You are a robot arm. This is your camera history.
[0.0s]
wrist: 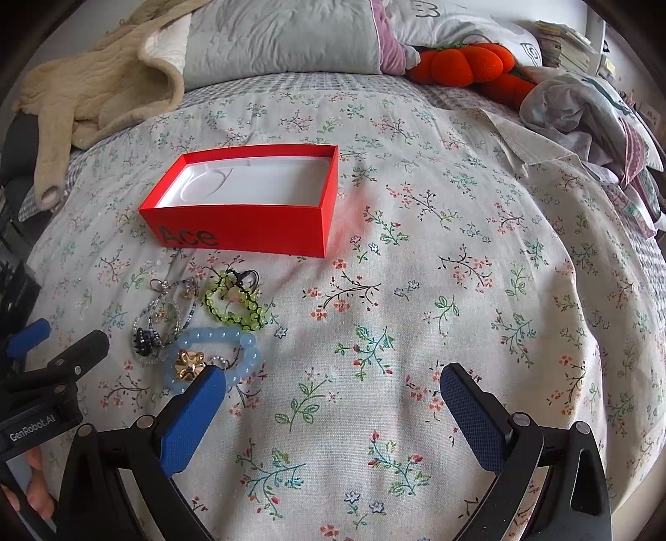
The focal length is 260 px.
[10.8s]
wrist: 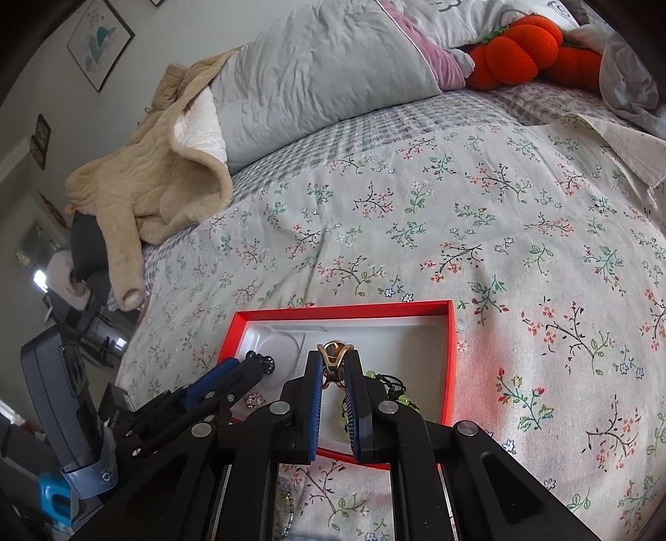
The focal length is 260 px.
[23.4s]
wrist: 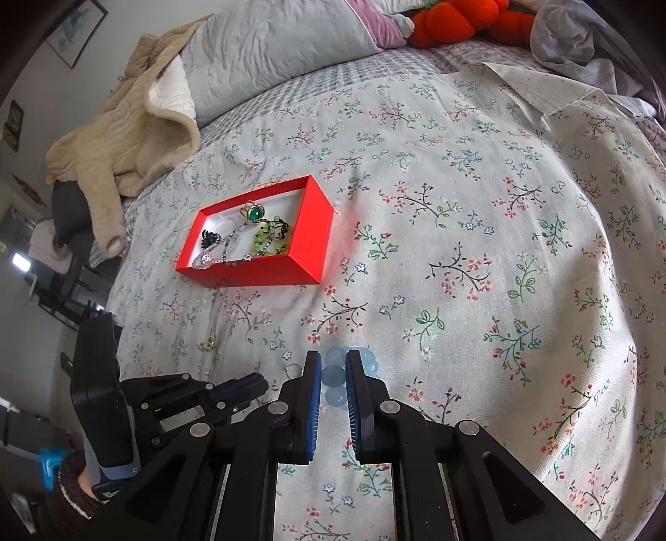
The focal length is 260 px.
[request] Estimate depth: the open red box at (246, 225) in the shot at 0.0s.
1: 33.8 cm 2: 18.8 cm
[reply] 2
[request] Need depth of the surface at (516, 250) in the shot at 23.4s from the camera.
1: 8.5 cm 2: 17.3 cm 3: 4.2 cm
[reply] 2
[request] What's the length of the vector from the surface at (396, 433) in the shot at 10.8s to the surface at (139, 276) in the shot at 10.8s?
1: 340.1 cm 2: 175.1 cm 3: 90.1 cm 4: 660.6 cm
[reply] 3
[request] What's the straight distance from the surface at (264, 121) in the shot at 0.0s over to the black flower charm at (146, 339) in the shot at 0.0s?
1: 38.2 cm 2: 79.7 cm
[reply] 1
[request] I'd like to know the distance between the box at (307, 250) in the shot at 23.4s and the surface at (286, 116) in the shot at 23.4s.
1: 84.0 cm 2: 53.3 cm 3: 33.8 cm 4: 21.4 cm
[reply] 3
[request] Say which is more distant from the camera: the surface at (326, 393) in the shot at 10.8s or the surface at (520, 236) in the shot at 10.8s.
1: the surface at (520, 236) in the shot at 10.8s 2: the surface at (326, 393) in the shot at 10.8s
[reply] 1
